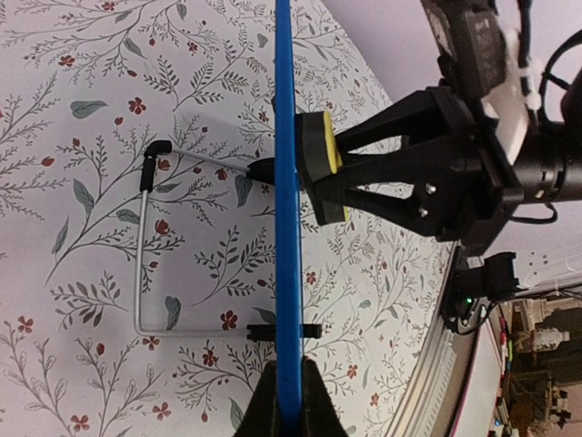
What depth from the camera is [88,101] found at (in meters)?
0.21

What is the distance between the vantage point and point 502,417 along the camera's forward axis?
644 mm

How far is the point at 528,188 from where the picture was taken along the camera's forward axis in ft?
0.47

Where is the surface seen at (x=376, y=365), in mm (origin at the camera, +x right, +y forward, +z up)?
(109, 344, -187)

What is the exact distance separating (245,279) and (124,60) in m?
0.23

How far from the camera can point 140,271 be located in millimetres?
207

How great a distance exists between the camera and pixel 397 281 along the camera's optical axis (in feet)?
1.37

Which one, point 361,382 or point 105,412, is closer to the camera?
point 105,412

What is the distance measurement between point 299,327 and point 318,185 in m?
0.10

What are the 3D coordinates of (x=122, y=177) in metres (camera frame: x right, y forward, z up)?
(-0.128, 0.215, 0.029)

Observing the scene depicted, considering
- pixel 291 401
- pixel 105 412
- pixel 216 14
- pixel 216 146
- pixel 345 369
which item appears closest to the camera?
pixel 291 401

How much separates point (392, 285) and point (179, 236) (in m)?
0.30

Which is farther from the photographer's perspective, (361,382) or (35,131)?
(361,382)

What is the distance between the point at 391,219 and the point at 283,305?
123mm

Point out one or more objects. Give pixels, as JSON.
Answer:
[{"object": "wire stand", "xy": [138, 264]}]

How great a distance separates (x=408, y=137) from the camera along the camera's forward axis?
0.18 meters

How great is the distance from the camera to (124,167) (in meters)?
0.22

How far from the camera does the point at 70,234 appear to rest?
0.589 ft
